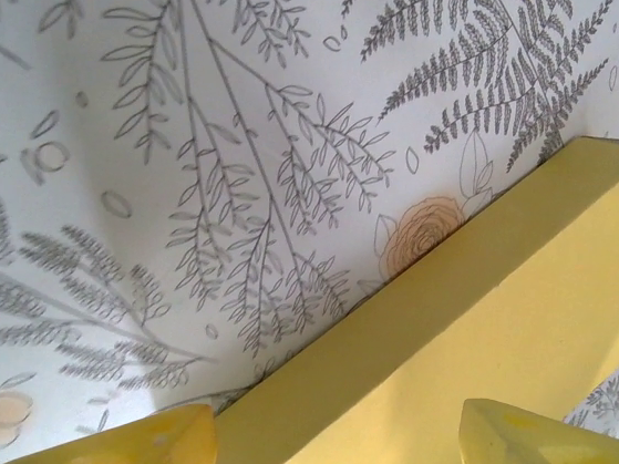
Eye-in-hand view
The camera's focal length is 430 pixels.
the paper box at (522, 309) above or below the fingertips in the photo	above
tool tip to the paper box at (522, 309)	9.4 centimeters
